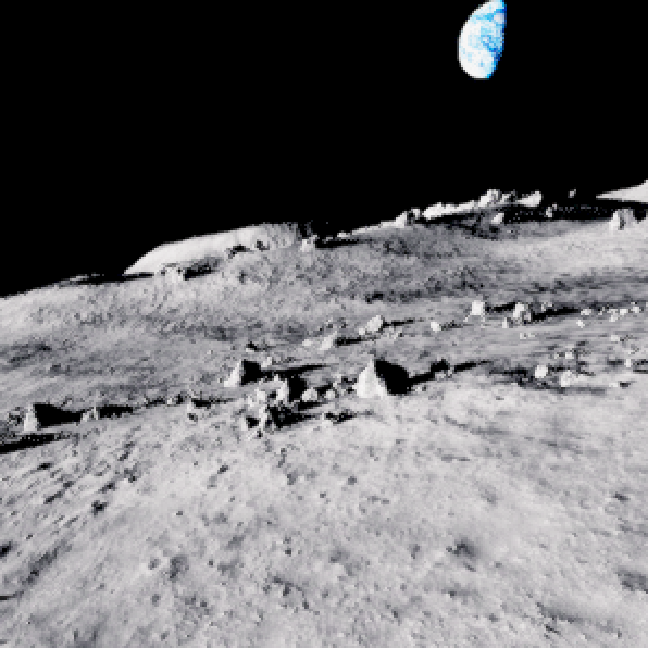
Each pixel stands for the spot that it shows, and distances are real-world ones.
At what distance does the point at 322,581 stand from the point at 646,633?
426 cm

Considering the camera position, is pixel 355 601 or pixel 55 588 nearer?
pixel 355 601

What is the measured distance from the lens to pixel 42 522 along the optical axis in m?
15.9

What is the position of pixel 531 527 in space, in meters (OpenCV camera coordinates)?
(2.97, 2.99, 9.97)

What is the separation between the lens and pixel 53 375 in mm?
55002

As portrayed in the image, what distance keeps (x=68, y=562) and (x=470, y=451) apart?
827cm

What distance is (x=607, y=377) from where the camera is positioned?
17.0 meters

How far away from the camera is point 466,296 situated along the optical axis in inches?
2650

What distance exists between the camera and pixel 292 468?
51.7 ft

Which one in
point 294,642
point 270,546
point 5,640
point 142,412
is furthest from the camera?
point 142,412

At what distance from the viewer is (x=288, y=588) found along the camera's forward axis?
380 inches

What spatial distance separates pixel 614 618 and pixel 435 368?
16.0 metres

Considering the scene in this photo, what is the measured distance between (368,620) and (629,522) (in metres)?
3.83

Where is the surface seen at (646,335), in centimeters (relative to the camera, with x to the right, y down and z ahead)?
(912, 59, 2117)

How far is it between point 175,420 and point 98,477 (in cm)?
843

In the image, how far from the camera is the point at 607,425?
13.6 m

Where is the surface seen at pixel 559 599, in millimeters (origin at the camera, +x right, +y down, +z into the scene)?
(2749, 3254, 7974)

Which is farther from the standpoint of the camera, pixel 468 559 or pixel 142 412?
pixel 142 412

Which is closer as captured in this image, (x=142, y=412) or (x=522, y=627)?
(x=522, y=627)

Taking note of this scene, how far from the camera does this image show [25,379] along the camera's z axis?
181 feet

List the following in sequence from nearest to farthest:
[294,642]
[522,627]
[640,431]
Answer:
[522,627], [294,642], [640,431]

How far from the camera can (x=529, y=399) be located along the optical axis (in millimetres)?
16936

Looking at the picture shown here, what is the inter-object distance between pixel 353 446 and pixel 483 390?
14.8ft
